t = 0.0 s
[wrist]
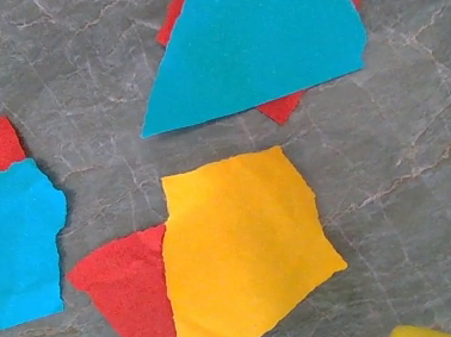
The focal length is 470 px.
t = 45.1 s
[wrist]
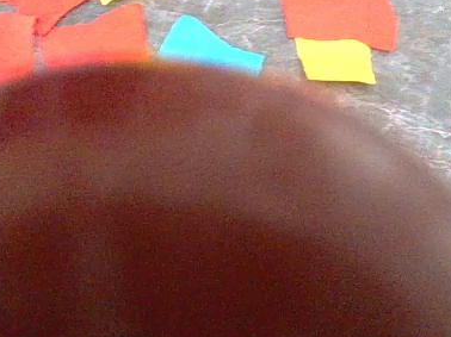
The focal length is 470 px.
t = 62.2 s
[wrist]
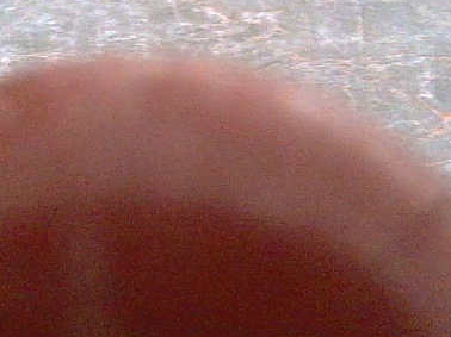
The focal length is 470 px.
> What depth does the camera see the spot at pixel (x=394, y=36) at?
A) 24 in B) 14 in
B) 14 in
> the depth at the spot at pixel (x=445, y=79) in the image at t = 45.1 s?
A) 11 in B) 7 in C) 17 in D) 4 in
A) 11 in
